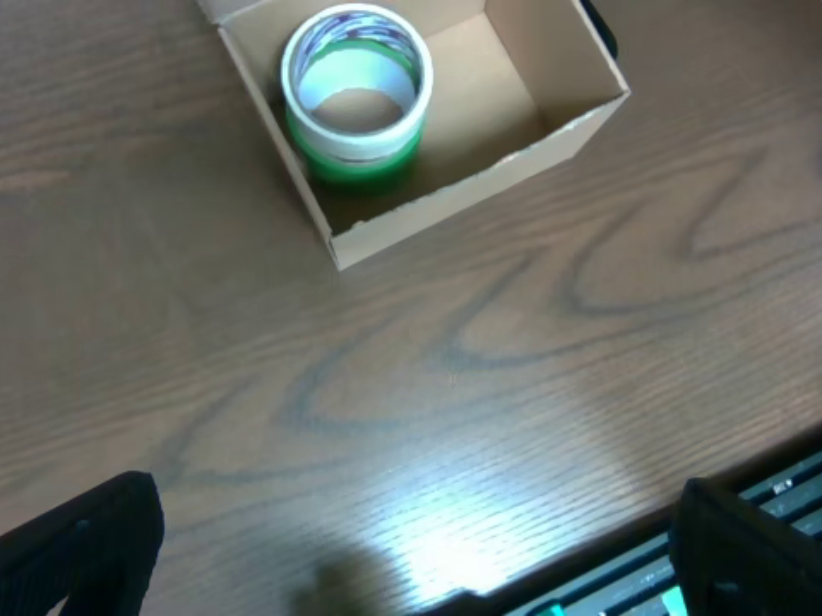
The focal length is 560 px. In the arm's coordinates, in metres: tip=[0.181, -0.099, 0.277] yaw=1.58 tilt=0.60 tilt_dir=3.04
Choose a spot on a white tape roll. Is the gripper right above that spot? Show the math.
White tape roll: pixel (358, 50)
Going straight down, the gripper lands at: (379, 416)
Offset right in the picture ≈ -0.018 m
Offset up in the picture ≈ 0.236 m
Picture right, in the arm's axes = (cos(yaw), sin(yaw)) = (cos(1.58), sin(1.58)) = (-0.009, 1.000)
Picture up, in the arm's axes = (-sin(yaw), cos(yaw)) = (-1.000, -0.009)
Move = offset right × picture right + offset up × picture up = -0.018 × (-0.009, 1.000) + 0.236 × (-1.000, -0.009) = (-0.236, -0.020) m
Target = tip + move = (0.181, -0.099) + (-0.236, -0.020) = (-0.055, -0.119) m
Distance to move = √((-0.236)² + (-0.020)²) = 0.237 m
Lined up (within 0.02 m)? 0.237 ≥ 0.02, so no
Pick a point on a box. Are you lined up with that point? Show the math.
Box: pixel (530, 91)
Going straight down, the gripper lands at: (379, 416)
Offset right in the picture ≈ 0.107 m
Offset up in the picture ≈ 0.239 m
Picture right, in the arm's axes = (cos(yaw), sin(yaw)) = (cos(1.58), sin(1.58)) = (-0.009, 1.000)
Picture up, in the arm's axes = (-sin(yaw), cos(yaw)) = (-1.000, -0.009)
Move = offset right × picture right + offset up × picture up = 0.107 × (-0.009, 1.000) + 0.239 × (-1.000, -0.009) = (-0.240, 0.105) m
Target = tip + move = (0.181, -0.099) + (-0.240, 0.105) = (-0.059, 0.006) m
Distance to move = √((-0.240)² + 0.105²) = 0.262 m
Lined up (within 0.02 m)? 0.262 ≥ 0.02, so no
